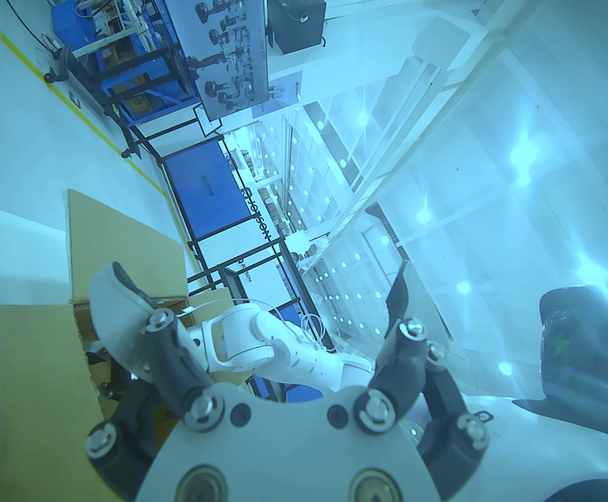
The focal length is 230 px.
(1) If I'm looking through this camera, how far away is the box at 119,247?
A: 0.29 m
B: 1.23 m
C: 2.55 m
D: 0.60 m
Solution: A
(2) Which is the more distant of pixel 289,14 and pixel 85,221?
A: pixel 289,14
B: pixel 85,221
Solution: A
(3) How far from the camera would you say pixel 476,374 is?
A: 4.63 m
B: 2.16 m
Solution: A
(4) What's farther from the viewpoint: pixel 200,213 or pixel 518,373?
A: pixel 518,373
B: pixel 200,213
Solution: A
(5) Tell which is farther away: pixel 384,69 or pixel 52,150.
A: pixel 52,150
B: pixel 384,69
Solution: B
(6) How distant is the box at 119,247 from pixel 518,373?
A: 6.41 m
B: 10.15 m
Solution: A
